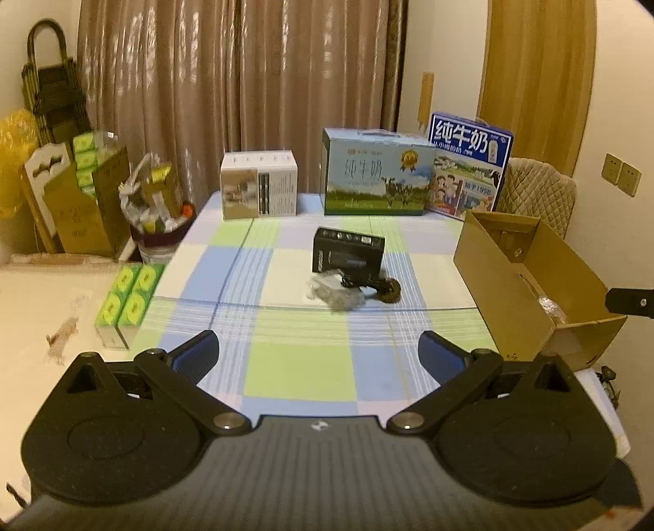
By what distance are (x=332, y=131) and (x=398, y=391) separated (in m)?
0.610

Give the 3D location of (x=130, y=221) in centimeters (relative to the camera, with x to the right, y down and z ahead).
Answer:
(-76.7, -15.5, 106.3)

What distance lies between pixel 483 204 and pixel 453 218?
0.103 meters

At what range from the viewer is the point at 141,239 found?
3.690ft

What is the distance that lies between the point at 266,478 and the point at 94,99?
2139 millimetres

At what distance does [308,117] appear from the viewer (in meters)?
1.556

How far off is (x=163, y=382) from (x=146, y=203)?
4.162 feet

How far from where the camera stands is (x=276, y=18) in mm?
1188

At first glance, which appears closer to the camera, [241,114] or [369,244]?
[369,244]

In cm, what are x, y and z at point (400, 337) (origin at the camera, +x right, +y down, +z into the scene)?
(12.9, 12.5, 46.5)

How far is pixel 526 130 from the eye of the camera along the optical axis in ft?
2.476

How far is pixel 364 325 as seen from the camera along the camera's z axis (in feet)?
1.590

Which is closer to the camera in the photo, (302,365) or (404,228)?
(302,365)

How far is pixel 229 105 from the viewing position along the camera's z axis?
1393 millimetres

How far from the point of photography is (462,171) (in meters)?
0.740

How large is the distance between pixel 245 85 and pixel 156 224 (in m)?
0.836

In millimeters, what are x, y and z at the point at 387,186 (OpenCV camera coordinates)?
(172, -186, 749)

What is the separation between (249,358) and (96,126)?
6.230 feet

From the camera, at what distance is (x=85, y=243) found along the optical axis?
994 millimetres

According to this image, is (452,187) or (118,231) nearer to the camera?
(452,187)

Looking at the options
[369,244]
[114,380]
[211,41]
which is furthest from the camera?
[211,41]

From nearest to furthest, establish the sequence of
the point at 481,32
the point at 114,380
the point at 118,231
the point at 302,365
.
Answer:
the point at 114,380, the point at 302,365, the point at 481,32, the point at 118,231

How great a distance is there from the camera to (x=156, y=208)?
109.7cm
